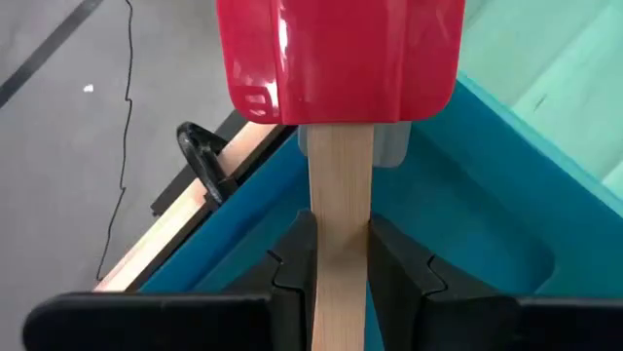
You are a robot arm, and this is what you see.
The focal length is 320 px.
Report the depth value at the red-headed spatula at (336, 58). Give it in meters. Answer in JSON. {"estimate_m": 0.078}
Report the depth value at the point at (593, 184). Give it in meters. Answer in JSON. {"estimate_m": 0.153}
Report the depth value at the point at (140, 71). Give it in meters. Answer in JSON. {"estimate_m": 1.224}
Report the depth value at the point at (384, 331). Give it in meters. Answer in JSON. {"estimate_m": 0.087}
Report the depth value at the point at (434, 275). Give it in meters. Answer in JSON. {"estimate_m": 0.065}
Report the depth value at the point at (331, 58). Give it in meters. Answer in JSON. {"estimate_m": 0.078}
